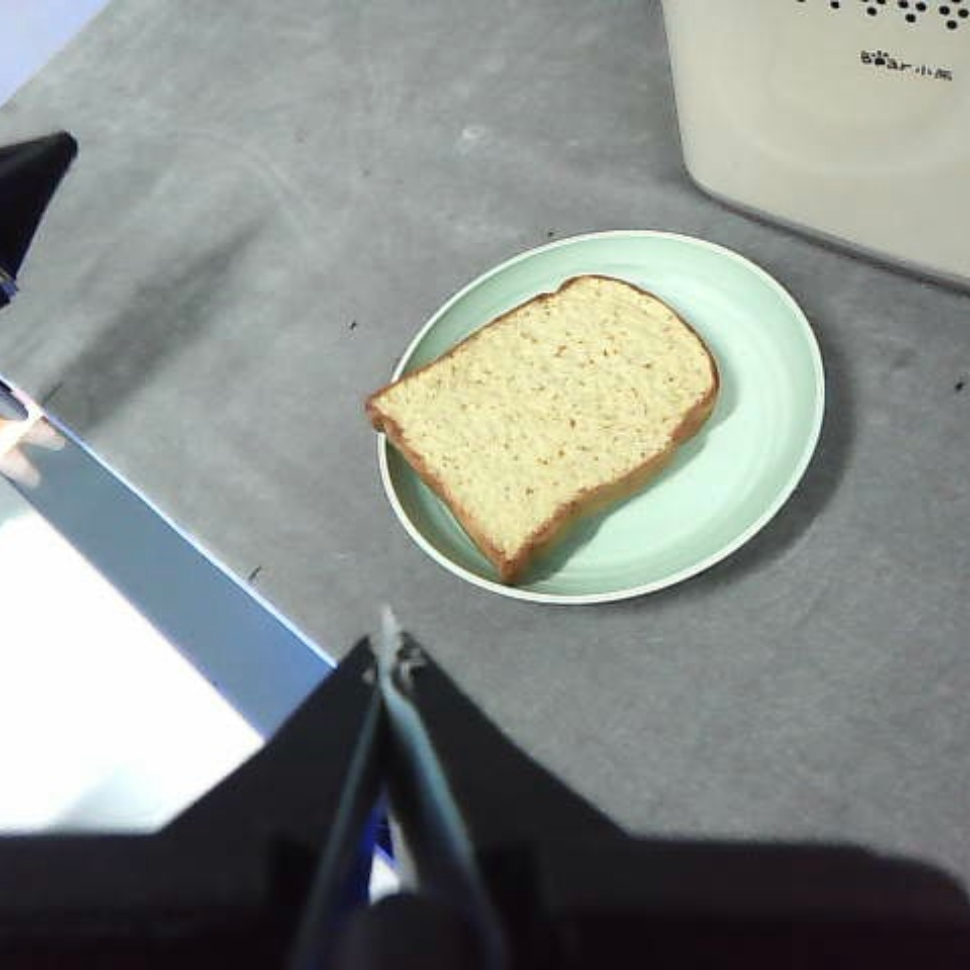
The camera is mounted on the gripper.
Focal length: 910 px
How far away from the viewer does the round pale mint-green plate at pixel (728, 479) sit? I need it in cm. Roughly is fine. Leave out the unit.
39

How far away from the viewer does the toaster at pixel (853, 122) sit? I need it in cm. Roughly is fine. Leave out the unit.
35

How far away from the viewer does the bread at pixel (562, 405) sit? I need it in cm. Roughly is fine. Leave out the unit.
41

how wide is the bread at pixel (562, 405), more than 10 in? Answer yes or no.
No.

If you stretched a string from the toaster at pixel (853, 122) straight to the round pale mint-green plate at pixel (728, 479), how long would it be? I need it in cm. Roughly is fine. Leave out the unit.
15

